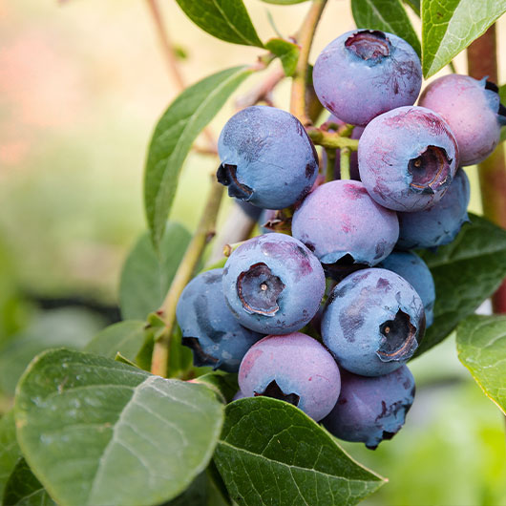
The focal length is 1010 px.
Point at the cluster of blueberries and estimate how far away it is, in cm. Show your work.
Pixel: (343, 236)
Opposite edges: (283, 399), (411, 50)
Apparent size = sqrt((411 - 283)^2 + (399 - 50)^2) = 372 px
True size ≈ 5.5 cm
Distance = focal length * true size / apparent size = 1010 * 5.5 / 372 = 14.9 cm
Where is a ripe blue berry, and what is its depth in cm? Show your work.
Pixel: (372, 322)
Opposite edges: (355, 373), (390, 271)
Apparent size = sqrt((390 - 355)^2 + (373 - 271)^2) = 108 px
True size ≈ 1.6 cm
Distance = focal length * true size / apparent size = 1010 * 1.6 / 108 = 15.0 cm
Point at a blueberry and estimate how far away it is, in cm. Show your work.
Pixel: (367, 75)
Opposite edges: (314, 85), (420, 66)
Apparent size = sqrt((420 - 314)^2 + (85 - 66)^2) = 108 px
True size ≈ 1.6 cm
Distance = focal length * true size / apparent size = 1010 * 1.6 / 108 = 15.0 cm
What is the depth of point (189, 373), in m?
0.18
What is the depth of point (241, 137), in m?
0.15
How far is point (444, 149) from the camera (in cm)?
14.6
